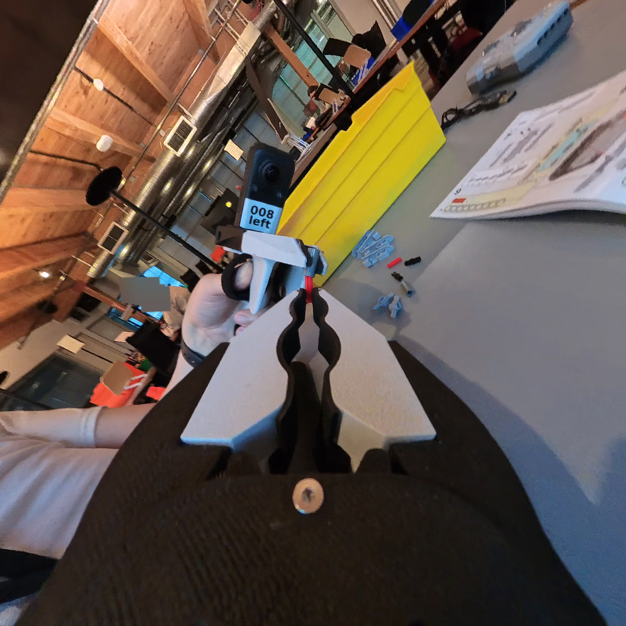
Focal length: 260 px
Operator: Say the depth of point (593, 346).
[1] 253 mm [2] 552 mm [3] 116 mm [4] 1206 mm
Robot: 3
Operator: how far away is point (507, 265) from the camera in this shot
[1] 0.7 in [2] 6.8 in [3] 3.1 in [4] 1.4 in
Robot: 2
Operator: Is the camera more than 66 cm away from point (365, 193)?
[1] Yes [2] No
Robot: 2
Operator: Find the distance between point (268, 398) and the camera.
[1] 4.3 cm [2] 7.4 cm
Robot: 2
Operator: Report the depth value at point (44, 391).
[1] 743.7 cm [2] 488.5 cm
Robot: 2
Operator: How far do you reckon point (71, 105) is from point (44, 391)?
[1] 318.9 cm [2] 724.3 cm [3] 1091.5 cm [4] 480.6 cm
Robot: 4
